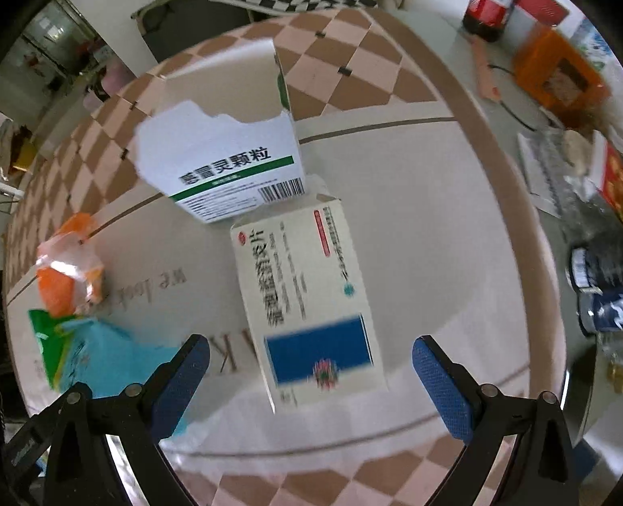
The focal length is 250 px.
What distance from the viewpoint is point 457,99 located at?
17.3 centimetres

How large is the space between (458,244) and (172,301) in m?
0.218

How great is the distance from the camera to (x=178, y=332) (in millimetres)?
164

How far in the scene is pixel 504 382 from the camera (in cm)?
13.1

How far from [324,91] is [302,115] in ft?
0.113

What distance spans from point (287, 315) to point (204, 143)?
103mm

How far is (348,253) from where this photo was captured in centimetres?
14.4

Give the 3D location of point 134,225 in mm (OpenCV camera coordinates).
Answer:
(-158, -27, 180)

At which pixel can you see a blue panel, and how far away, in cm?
[316, 347], 13.8 cm

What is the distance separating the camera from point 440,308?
15.3cm

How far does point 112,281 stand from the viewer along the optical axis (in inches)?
6.86

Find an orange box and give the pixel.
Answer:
[561, 77]

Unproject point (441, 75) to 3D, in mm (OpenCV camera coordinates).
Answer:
(132, -185, 180)

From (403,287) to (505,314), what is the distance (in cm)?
9.0

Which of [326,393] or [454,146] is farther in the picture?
[454,146]

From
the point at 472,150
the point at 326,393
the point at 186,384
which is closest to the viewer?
the point at 186,384

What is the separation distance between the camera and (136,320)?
16.7 cm

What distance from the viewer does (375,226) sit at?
162mm

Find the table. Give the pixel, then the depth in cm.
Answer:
[452,243], 15.7 cm

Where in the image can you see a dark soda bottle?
(487, 11)
